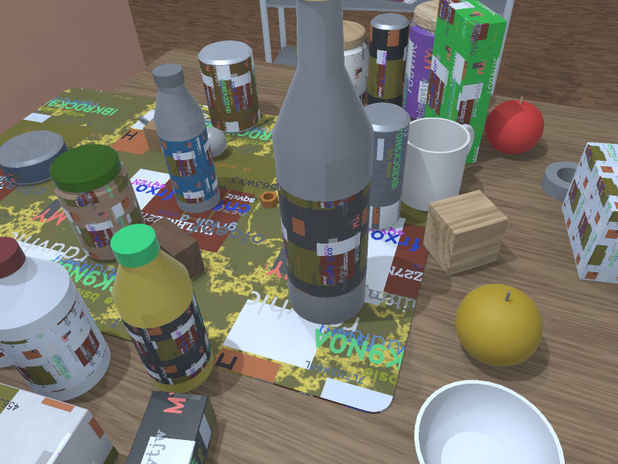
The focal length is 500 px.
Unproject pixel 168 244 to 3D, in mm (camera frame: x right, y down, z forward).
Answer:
(-140, 13, 497)

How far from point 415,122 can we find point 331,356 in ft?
0.955

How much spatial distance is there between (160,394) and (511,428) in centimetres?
27.0

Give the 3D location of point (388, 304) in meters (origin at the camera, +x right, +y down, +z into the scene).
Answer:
(0.078, 0.070, 0.485)

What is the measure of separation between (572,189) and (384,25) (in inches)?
12.58

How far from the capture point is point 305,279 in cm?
43.4

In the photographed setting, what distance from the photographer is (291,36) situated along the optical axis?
9.105 ft

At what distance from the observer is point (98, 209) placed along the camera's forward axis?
0.493 meters

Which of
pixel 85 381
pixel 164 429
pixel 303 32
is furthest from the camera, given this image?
pixel 85 381

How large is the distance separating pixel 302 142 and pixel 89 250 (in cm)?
30.8

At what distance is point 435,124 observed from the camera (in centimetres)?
58.5

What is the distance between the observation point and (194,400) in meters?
0.381

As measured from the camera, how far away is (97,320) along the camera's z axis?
0.485 metres

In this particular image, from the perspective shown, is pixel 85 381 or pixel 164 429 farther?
pixel 85 381

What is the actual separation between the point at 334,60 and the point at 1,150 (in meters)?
0.537

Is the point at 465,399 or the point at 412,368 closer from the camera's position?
the point at 465,399

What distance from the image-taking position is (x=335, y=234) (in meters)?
0.392

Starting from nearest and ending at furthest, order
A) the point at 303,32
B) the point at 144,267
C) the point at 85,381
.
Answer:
the point at 303,32
the point at 144,267
the point at 85,381

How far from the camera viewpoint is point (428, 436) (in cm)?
37.4

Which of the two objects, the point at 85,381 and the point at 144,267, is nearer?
the point at 144,267

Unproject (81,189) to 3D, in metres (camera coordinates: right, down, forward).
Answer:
(-0.218, -0.041, 0.477)

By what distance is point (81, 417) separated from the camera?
1.108 feet

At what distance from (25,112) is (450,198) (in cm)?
69.9
